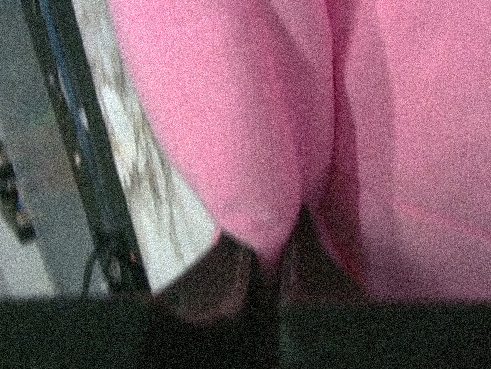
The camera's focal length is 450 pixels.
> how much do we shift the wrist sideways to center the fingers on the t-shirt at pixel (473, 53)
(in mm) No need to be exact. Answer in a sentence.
Seen from the wrist camera, the t-shirt at pixel (473, 53) is offset from the fingertips by 46 mm to the right.
